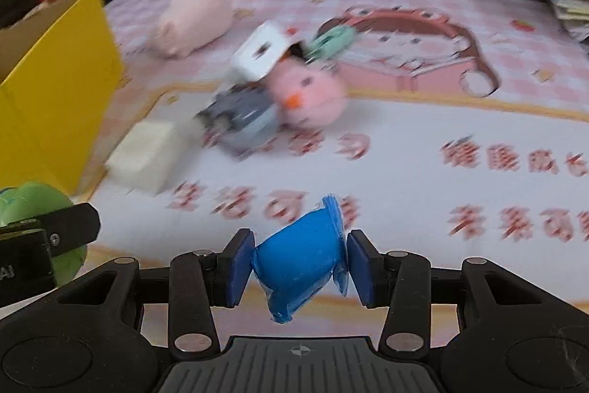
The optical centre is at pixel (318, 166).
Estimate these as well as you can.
[request] Roughly where is the pink chick plush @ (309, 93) relative to the camera, in inches? Use x right, y up, z forward for the axes and give x, y, z.
[reply] (0.3, 1.7, 10.1)
